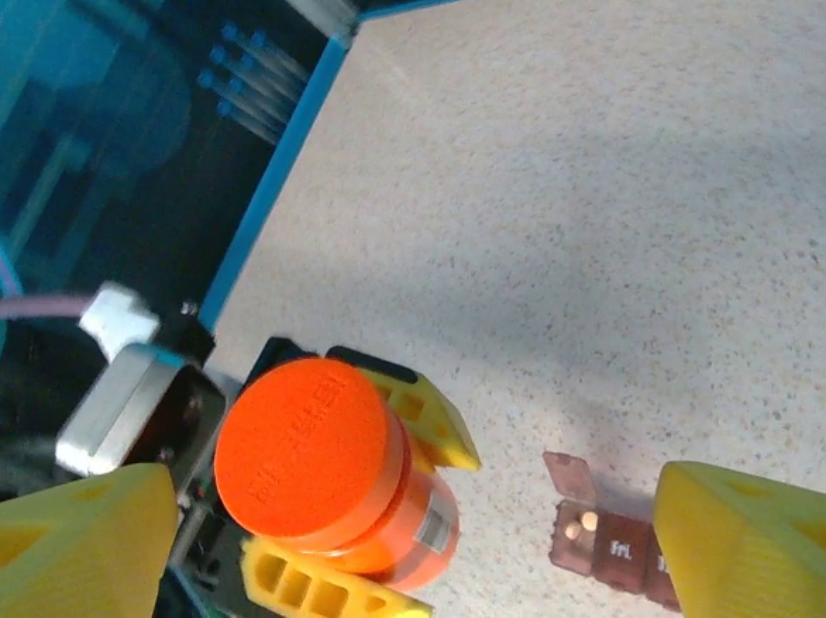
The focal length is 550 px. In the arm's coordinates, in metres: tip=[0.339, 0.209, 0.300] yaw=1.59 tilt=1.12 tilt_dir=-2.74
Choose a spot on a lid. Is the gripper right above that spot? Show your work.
Lid: at (310, 441)
Spot straight below the gripper: (744, 565)
Offset right in the picture ≈ -0.049 m
Offset up in the picture ≈ 0.020 m
Picture right, in the arm's axes = (cos(yaw), sin(yaw)) = (cos(1.59), sin(1.59)) = (-0.019, 1.000)
Picture up, in the arm's axes = (-sin(yaw), cos(yaw)) = (-1.000, -0.019)
Move = offset right × picture right + offset up × picture up = -0.049 × (-0.019, 1.000) + 0.020 × (-1.000, -0.019) = (-0.019, -0.049) m
Goal = tip + move = (0.339, 0.209) + (-0.019, -0.049) = (0.320, 0.160) m
Distance to move = √((-0.019)² + (-0.049)²) = 0.053 m
Lined up (within 0.02 m)? 0.053 ≥ 0.02, so no
